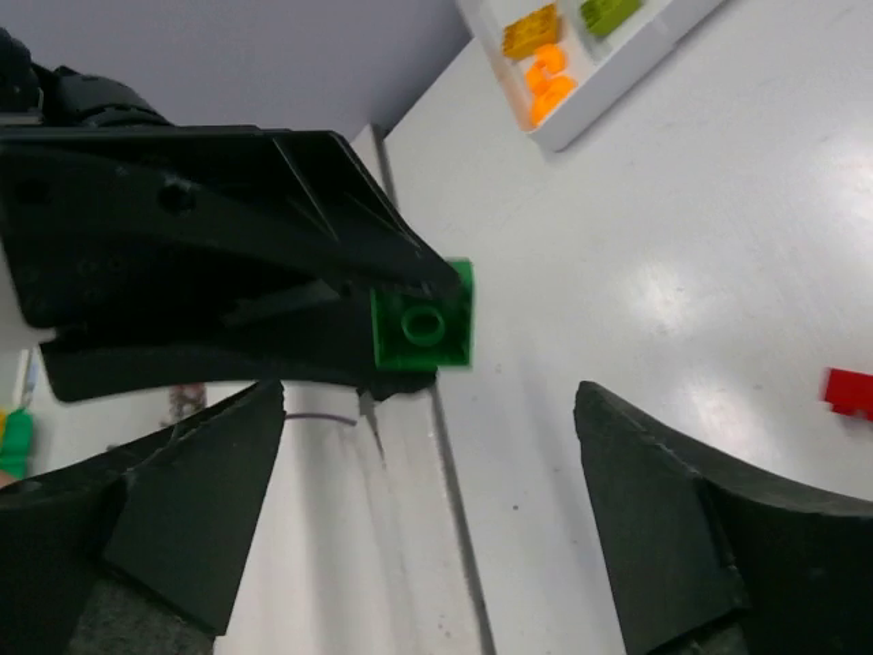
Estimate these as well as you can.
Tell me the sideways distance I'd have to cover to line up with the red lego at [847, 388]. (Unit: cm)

21.7 to the right

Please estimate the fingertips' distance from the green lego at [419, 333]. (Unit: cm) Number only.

2.2

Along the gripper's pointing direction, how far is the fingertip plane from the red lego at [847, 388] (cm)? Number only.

7.4

